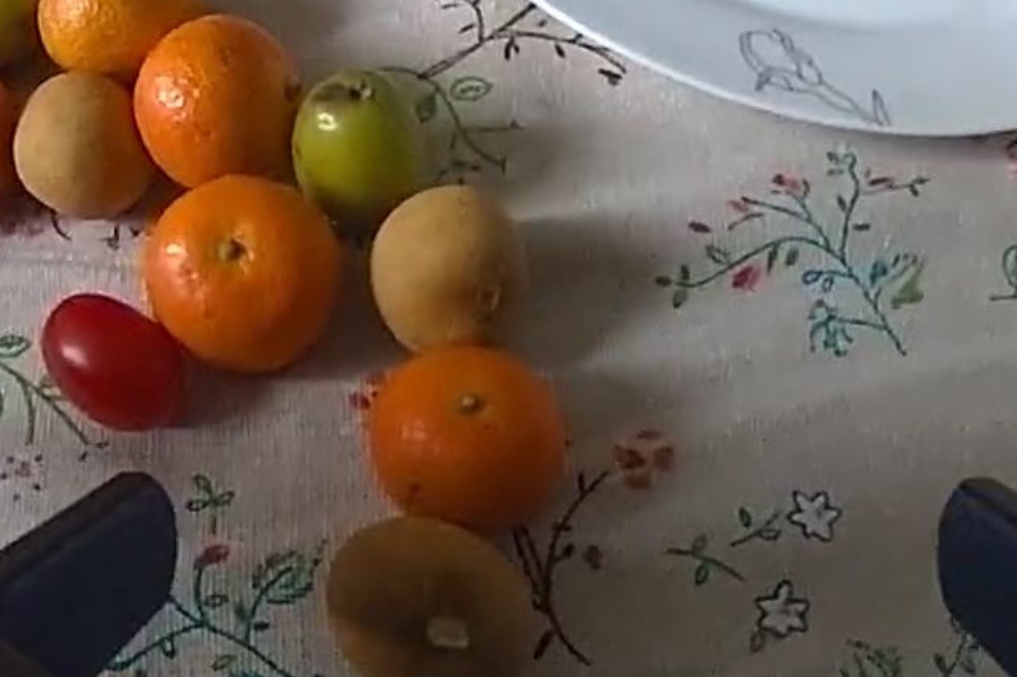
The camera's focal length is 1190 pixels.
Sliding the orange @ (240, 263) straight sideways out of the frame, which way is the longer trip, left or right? Right
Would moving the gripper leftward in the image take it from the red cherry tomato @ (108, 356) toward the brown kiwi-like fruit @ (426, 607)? No
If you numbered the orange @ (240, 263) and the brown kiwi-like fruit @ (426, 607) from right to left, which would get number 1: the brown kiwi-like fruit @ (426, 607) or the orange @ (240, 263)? The brown kiwi-like fruit
